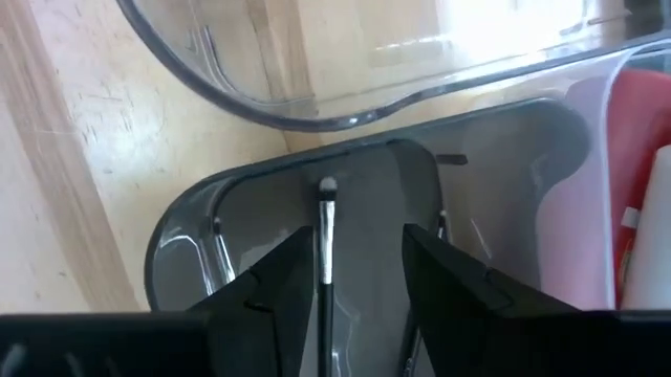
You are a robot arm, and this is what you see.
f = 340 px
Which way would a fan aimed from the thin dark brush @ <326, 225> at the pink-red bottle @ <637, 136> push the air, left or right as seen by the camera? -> right
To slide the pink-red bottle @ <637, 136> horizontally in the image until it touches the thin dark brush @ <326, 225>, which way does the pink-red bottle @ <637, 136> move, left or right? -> left
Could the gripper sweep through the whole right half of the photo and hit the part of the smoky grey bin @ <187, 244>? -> no
